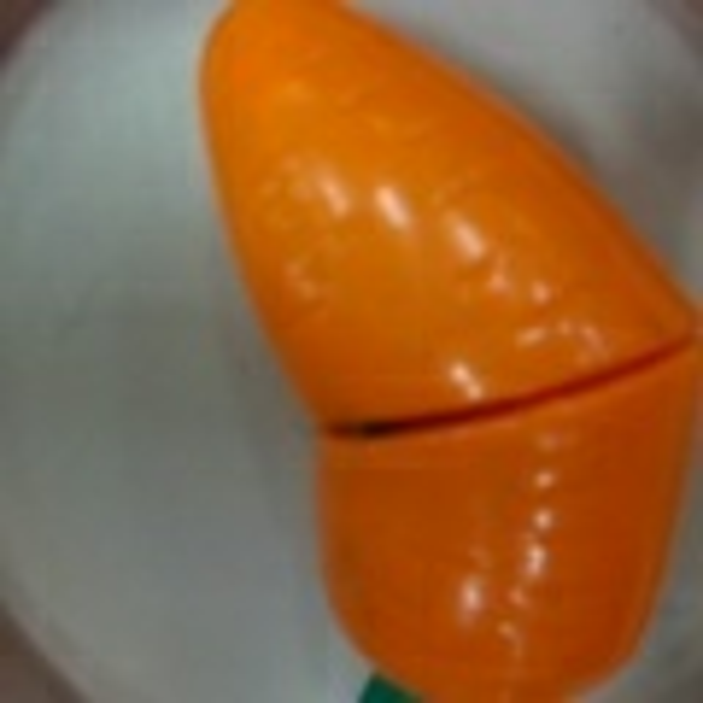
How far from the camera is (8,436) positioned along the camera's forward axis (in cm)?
11.4

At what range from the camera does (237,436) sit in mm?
111

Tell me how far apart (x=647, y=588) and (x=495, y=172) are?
1.50 inches

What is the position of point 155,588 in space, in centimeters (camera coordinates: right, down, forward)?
(-2.9, 2.7, 11.5)

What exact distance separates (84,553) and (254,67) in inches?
2.70

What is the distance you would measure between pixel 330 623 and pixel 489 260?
6.1 cm

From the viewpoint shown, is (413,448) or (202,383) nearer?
(413,448)

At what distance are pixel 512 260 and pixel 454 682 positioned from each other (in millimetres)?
36

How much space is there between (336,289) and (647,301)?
0.99 inches

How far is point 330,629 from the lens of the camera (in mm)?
113

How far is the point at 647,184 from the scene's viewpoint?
0.090 metres

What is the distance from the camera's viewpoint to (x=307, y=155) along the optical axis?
73 millimetres

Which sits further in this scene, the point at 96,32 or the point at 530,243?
the point at 96,32

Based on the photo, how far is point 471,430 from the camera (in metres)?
0.069

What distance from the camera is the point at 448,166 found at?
71 millimetres

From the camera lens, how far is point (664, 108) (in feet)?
0.293

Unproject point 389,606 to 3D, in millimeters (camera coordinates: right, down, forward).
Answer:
(1, 20, 77)

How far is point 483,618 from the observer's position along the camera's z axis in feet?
0.242

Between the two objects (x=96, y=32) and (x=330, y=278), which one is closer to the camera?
(x=330, y=278)

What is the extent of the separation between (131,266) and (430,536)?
0.180ft

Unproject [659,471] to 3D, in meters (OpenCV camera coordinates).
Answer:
(0.023, 0.008, 0.073)
